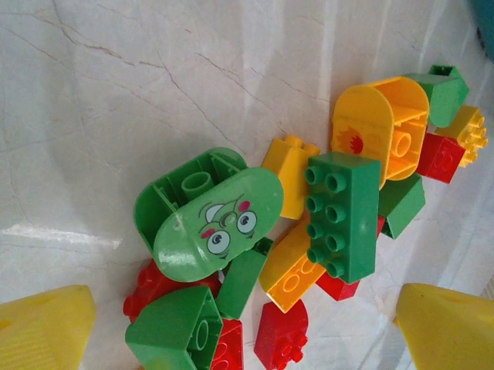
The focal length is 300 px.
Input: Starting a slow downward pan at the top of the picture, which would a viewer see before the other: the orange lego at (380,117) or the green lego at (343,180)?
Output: the orange lego
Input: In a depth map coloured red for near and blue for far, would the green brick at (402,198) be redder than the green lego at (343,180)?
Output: no
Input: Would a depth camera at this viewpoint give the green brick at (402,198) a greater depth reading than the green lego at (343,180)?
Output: yes
